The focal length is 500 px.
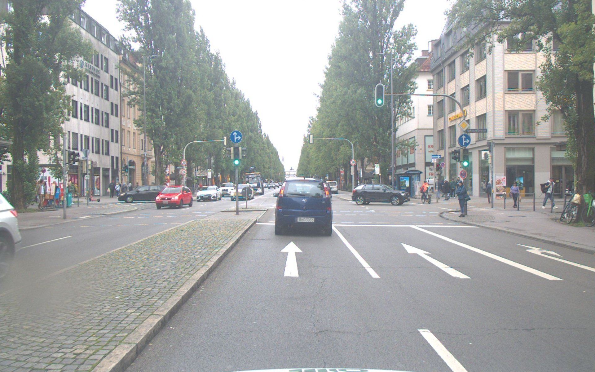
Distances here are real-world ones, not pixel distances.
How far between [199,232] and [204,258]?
4.86m

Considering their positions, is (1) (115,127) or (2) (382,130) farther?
(1) (115,127)

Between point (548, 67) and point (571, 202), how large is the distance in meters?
4.93

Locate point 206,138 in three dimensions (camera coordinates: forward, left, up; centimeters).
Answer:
(7861, 1501, 665)

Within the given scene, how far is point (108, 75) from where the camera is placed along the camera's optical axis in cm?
6338

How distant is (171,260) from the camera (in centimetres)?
883

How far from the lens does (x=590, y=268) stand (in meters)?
9.18

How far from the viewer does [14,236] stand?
27.4 feet

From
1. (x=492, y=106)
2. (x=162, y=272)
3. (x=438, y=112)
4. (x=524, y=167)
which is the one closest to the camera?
(x=162, y=272)

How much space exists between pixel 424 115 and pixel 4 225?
67.4 meters

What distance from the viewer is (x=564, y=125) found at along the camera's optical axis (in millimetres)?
18725

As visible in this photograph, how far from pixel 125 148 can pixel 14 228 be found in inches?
2555

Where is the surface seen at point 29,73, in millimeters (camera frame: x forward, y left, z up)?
(27734, 15122, 5762)

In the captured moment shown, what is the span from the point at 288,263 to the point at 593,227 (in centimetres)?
1178

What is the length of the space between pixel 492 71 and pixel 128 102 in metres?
50.2

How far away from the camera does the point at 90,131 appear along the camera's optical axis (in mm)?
57458

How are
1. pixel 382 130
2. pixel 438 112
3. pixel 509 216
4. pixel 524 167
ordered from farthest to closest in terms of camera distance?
pixel 438 112 → pixel 382 130 → pixel 524 167 → pixel 509 216

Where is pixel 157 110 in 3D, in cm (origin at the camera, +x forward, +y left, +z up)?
(5745, 1662, 788)

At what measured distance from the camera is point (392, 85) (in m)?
58.1

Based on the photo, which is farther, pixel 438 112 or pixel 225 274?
pixel 438 112

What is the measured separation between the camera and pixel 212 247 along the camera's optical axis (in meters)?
10.6

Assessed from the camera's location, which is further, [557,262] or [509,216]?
[509,216]

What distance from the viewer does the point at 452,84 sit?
55.2 m
